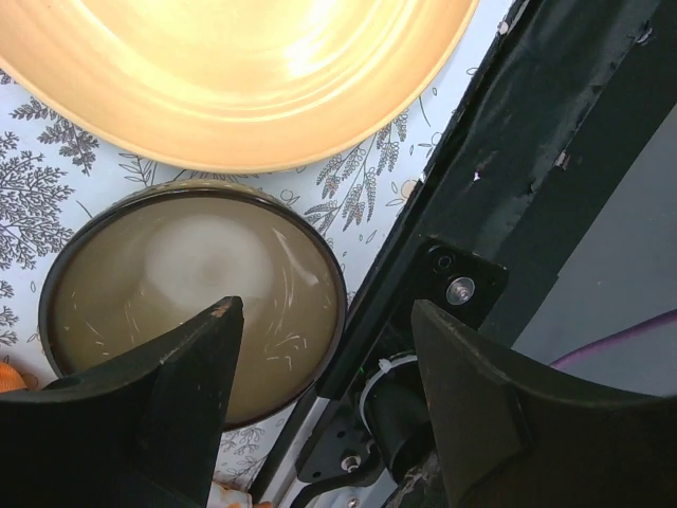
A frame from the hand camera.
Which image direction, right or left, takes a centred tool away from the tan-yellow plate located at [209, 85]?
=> right
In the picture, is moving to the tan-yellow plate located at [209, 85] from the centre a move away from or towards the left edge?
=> towards
